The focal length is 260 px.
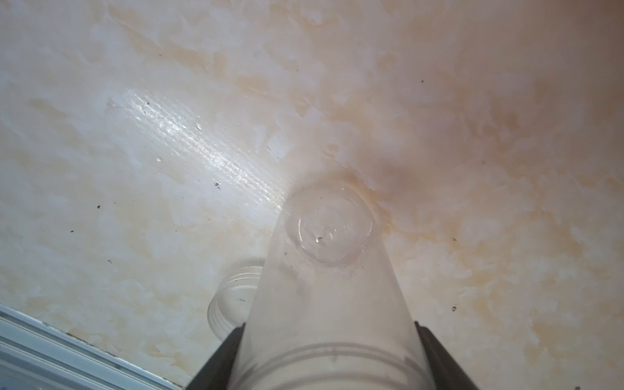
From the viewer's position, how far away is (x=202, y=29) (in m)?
0.135

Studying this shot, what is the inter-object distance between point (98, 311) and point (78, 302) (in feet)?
0.051

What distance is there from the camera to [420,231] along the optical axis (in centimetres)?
17.1

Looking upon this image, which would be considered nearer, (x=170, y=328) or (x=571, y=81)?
(x=571, y=81)

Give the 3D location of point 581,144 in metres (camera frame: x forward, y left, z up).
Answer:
(0.142, -0.158, 0.028)

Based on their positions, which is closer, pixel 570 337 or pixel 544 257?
pixel 544 257

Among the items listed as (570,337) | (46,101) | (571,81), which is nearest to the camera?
(571,81)

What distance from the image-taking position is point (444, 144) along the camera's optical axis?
0.485 feet

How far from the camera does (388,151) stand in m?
0.152

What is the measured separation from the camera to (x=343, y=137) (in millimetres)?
151

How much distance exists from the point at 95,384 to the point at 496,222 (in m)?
0.369

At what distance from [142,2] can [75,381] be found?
30.9 centimetres

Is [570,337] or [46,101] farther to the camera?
[570,337]

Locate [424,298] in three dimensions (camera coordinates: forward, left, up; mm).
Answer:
(193, -87, -74)

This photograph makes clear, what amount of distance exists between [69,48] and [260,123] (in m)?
0.102

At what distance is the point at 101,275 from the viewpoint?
0.667ft

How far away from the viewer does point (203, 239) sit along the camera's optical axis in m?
0.184

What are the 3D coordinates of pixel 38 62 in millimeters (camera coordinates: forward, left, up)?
(147, 144, 65)

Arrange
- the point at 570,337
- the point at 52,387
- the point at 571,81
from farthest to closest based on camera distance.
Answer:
the point at 52,387, the point at 570,337, the point at 571,81

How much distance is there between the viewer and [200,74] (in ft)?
0.469

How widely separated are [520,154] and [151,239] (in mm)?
244

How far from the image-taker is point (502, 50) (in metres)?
0.127

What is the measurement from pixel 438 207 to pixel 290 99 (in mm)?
112
